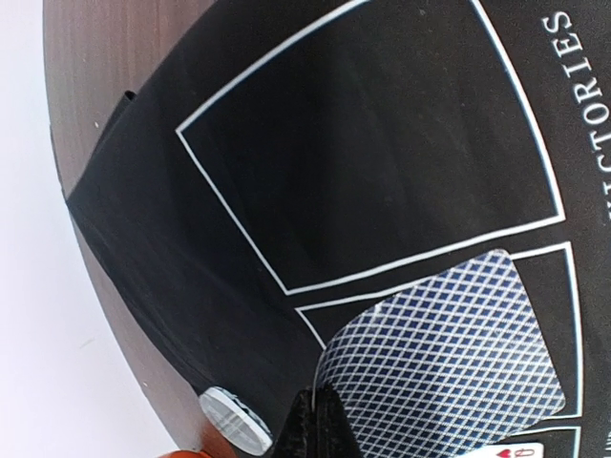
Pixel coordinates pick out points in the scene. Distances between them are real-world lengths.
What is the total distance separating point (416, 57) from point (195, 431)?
389 millimetres

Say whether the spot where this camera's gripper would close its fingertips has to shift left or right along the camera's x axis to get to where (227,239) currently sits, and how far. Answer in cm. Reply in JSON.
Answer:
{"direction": "left", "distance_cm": 3.4}

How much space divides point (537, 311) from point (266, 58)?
0.345ft

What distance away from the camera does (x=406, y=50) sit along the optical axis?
0.217 feet

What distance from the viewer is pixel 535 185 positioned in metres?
0.06

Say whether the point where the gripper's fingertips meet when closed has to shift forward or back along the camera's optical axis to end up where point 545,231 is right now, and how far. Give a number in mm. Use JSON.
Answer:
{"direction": "back", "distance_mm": 27}

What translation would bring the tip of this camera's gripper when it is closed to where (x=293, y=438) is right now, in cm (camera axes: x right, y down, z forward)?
(-0.6, -0.6, -2.9)

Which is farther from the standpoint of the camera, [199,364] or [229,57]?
[199,364]

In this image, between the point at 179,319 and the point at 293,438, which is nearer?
the point at 293,438

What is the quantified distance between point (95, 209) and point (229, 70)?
119 millimetres

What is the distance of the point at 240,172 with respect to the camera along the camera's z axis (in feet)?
0.33

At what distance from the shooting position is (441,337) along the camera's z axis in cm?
9.0

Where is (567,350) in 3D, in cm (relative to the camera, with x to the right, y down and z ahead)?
(7.6, 3.4, 7.2)

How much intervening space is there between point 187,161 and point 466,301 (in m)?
0.10

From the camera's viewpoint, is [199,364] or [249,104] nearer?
[249,104]

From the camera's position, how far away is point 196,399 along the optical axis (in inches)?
9.69

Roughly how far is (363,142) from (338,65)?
22 mm

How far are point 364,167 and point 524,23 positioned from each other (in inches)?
2.22

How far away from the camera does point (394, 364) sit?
0.321 ft

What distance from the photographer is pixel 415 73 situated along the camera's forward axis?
0.223ft

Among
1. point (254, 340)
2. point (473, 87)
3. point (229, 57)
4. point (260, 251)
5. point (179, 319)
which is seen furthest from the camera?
point (179, 319)

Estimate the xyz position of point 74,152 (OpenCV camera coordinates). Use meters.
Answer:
(-0.198, -0.071, 0.208)

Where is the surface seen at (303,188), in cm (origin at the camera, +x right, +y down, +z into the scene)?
(-0.3, -1.5, 9.5)

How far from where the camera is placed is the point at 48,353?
0.874ft

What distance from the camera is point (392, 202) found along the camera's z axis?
85mm

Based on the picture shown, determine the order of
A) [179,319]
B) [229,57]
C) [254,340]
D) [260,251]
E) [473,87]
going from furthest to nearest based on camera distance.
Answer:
[179,319]
[254,340]
[260,251]
[229,57]
[473,87]

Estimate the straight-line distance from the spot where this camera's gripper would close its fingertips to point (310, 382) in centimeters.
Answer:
4.6
